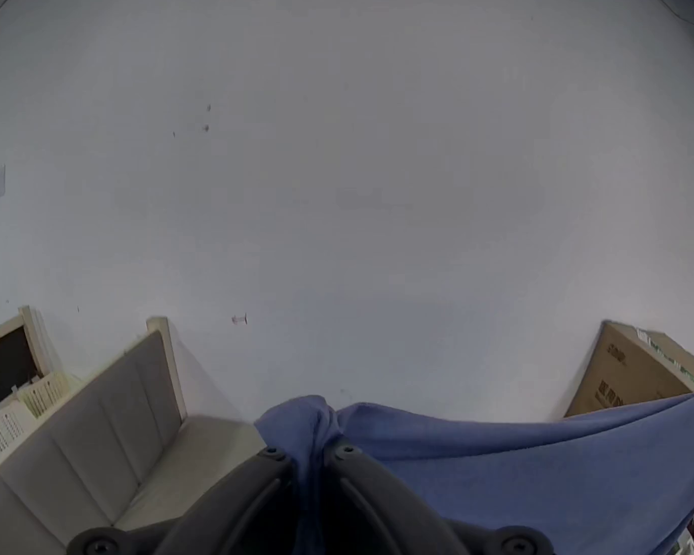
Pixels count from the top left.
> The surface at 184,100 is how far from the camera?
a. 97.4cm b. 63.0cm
b
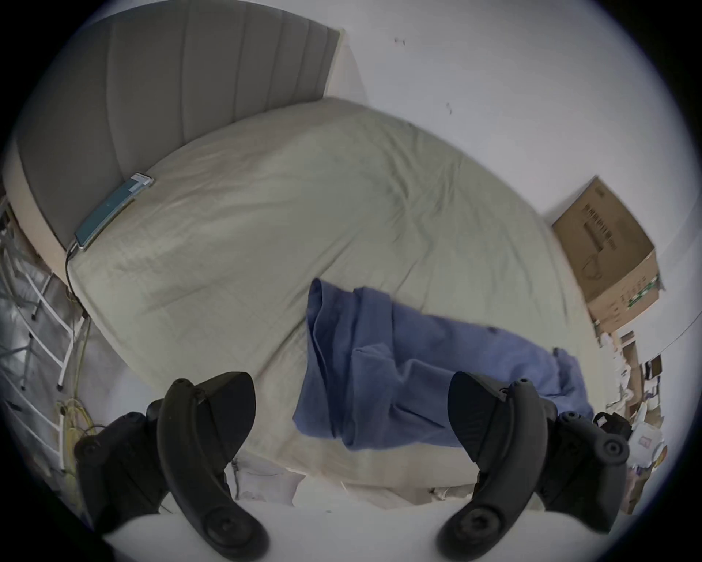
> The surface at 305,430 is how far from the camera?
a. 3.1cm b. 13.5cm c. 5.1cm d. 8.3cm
b
